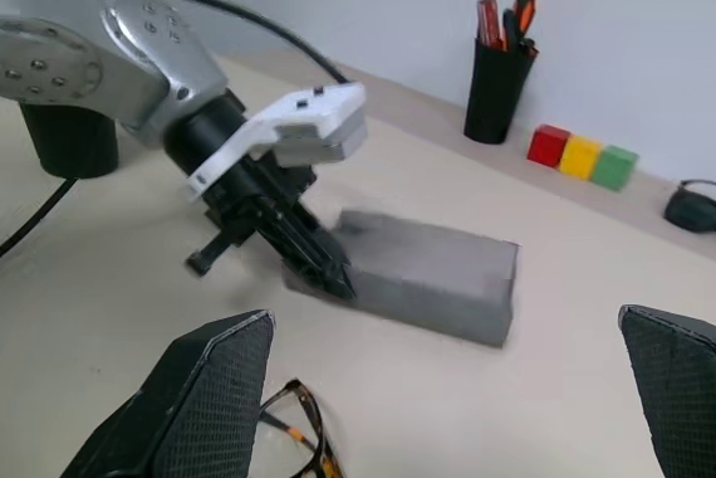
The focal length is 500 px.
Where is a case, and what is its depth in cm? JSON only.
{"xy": [426, 293], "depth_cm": 31.3}
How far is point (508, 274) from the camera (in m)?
0.344
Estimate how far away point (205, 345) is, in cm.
7.5
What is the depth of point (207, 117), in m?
0.277
